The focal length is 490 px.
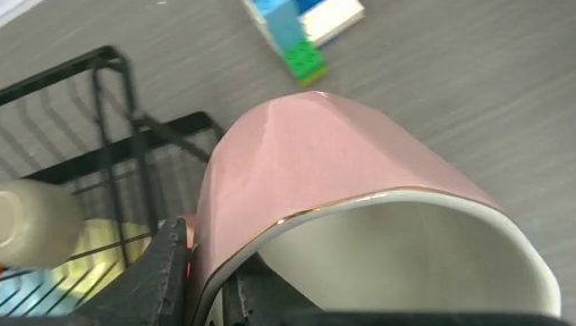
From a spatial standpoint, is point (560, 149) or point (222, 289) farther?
point (560, 149)

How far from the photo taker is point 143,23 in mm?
615

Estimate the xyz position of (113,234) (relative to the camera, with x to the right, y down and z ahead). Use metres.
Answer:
(-0.163, 0.067, 0.440)

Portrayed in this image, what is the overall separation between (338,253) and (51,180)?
497 millimetres

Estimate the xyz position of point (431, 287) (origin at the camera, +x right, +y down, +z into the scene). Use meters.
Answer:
(0.044, 0.039, 0.158)

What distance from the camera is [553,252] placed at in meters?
0.47

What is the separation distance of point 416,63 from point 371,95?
5.6 centimetres

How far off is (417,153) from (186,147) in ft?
1.01

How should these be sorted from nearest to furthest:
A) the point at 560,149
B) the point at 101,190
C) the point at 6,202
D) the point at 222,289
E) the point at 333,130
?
1. the point at 222,289
2. the point at 333,130
3. the point at 6,202
4. the point at 560,149
5. the point at 101,190

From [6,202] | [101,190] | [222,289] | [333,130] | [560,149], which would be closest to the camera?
[222,289]

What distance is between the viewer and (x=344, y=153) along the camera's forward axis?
121mm

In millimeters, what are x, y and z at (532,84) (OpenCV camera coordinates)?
(231, -75, 510)

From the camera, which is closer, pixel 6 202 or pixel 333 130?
pixel 333 130

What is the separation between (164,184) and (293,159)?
0.46 m

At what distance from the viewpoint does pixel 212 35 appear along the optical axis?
591mm

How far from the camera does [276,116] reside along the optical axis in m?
0.15

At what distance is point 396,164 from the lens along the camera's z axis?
119 mm

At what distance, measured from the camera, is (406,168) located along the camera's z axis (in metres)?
0.12

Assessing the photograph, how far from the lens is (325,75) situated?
1.810 feet

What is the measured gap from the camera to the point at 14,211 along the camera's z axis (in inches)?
12.11

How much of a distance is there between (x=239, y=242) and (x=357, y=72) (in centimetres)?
46.7

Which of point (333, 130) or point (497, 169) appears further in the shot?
point (497, 169)

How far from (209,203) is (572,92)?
477 mm
